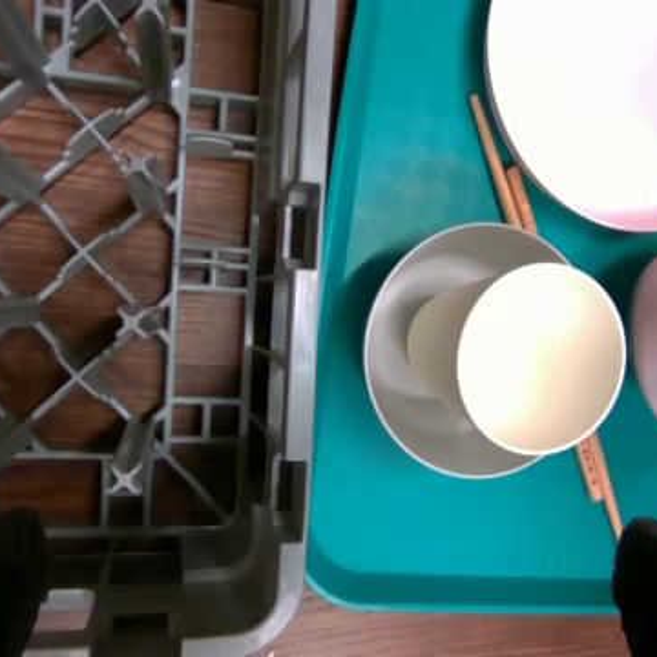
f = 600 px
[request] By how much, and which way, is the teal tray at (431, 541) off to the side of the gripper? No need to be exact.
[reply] 5 cm to the right
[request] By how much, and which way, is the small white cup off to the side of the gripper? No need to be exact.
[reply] 7 cm to the right
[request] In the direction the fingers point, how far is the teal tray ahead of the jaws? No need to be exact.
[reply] 17 cm
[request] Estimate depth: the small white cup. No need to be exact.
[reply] 24 cm
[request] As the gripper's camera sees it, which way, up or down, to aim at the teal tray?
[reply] down
